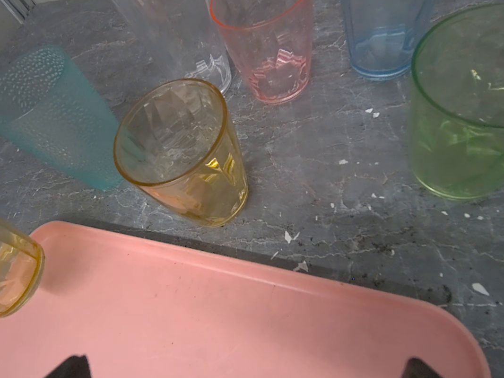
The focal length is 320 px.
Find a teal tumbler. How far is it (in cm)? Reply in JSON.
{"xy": [45, 109], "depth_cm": 23.4}
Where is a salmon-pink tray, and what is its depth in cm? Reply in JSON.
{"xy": [247, 361], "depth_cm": 21.5}
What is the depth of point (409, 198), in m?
0.24
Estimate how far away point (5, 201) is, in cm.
37.1
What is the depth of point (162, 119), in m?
0.25
